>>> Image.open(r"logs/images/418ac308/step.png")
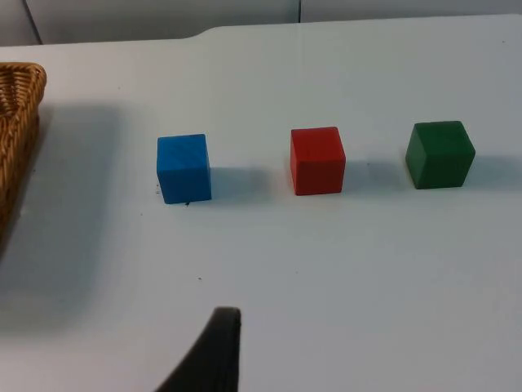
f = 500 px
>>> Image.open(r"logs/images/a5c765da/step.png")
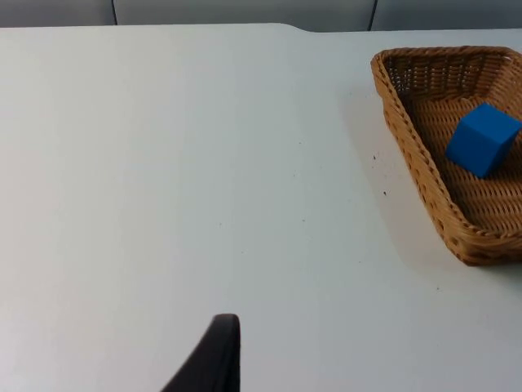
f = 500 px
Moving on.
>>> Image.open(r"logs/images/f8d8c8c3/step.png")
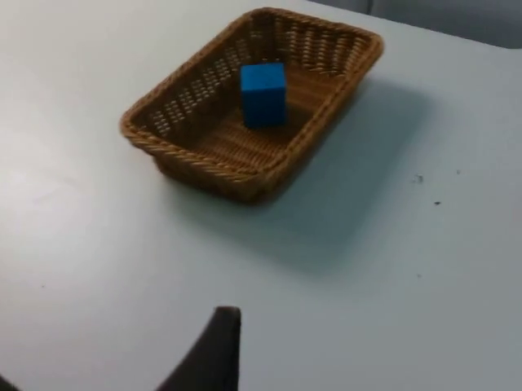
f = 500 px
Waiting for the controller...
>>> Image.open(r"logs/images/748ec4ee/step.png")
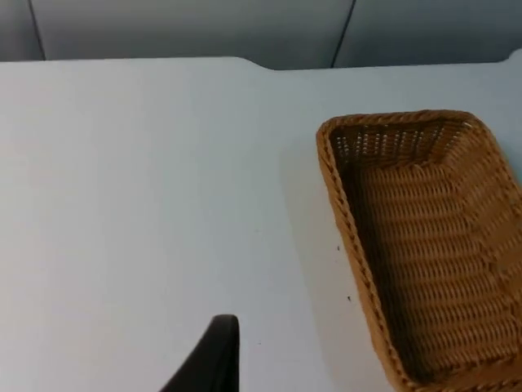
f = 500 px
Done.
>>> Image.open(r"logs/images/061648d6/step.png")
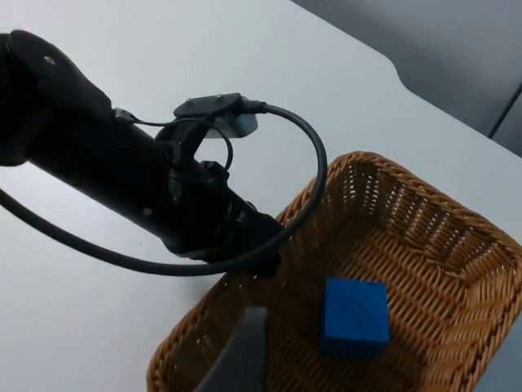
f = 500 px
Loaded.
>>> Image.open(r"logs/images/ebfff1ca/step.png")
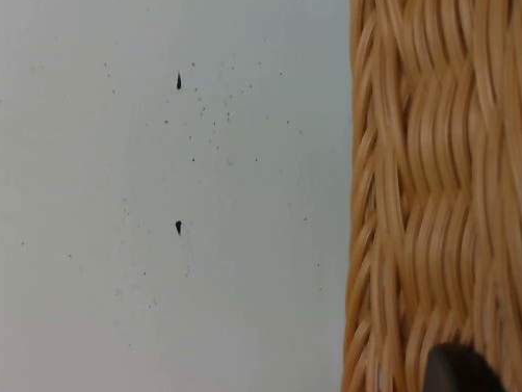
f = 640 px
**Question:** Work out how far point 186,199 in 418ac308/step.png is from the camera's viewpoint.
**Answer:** 50.4 cm.

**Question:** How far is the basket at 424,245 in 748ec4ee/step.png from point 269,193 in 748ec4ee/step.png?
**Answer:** 17.1 cm.

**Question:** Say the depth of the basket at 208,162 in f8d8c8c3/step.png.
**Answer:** 46.5 cm.

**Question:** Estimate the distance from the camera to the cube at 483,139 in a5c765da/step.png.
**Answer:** 51.3 cm.

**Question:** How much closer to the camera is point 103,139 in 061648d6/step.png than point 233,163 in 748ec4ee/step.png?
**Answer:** 28.2 cm.

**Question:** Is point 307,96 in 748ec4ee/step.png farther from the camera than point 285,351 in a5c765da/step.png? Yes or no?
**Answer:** Yes.

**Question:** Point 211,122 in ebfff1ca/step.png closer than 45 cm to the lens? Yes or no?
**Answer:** Yes.

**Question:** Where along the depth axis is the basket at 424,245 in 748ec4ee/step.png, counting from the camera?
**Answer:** 52.0 cm.

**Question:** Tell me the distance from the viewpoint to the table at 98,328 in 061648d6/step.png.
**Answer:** 43.9 cm.

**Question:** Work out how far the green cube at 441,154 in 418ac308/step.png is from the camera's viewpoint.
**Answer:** 47.2 cm.

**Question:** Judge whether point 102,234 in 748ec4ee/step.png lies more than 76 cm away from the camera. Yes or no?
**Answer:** No.

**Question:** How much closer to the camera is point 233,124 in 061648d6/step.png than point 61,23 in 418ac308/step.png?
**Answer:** 38.7 cm.

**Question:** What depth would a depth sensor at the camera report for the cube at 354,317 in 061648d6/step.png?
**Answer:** 38.4 cm.

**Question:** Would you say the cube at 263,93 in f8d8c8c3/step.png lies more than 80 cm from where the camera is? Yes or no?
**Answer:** No.

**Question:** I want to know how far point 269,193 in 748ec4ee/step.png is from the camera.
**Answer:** 54.6 cm.

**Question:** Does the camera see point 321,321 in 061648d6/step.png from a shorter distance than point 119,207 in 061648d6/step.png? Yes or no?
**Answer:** No.

